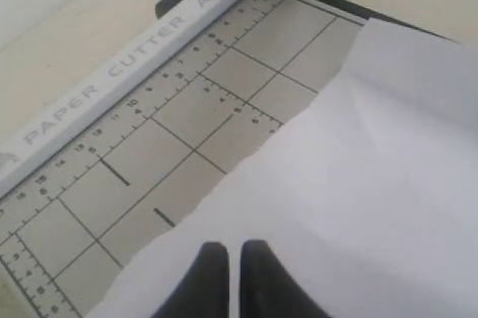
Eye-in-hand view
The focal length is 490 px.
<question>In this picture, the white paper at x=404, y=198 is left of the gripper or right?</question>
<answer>From what I can see, right.</answer>
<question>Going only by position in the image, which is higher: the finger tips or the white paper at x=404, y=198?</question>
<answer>In the image, the white paper at x=404, y=198 appears higher than the finger tips.</answer>
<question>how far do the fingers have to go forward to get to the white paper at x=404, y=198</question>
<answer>About 4.2 centimeters, forward only.</answer>
